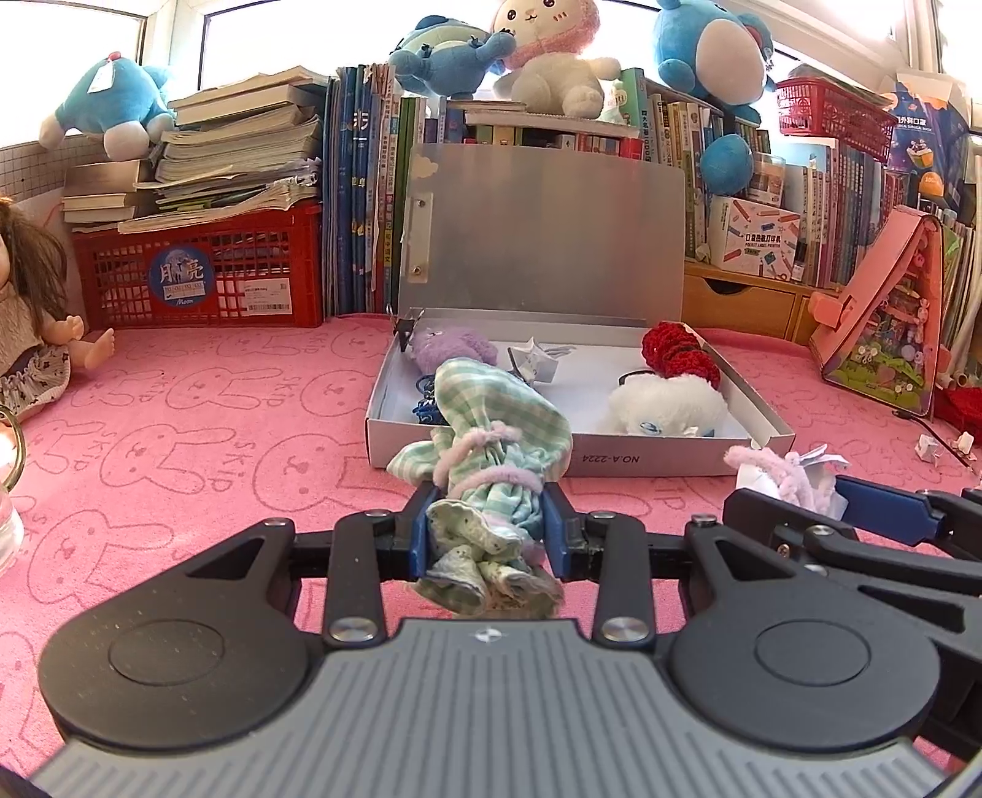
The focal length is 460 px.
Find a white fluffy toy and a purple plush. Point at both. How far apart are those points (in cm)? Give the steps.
White fluffy toy: at (550, 78), depth ~ 47.2 cm
Purple plush: at (434, 347), depth ~ 36.0 cm
Gap in the image plane ~ 36.8 cm
Depth gap = 47.2 - 36.0 = 11.2 cm
Distance = sqrt(gap in the image plane**2 + depth gap**2) = sqrt(36.8**2 + 11.2**2) = 38.5 cm
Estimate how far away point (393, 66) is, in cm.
39.7
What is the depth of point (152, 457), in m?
0.256
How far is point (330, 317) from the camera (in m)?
0.506
